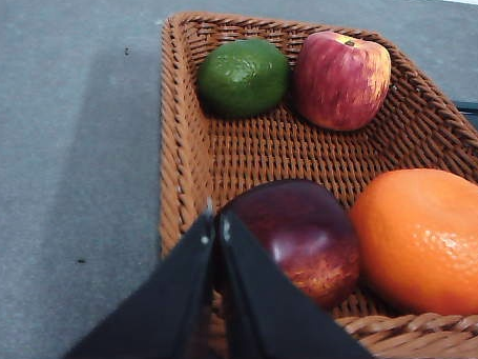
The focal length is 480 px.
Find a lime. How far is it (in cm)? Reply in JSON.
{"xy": [244, 75], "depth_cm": 33.6}
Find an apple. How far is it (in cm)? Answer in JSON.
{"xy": [341, 71], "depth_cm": 33.4}
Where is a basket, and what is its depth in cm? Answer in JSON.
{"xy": [215, 157], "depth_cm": 32.5}
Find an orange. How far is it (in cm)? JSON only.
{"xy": [440, 250], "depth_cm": 20.7}
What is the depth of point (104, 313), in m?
0.230
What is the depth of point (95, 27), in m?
0.497
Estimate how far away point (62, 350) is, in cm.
21.1
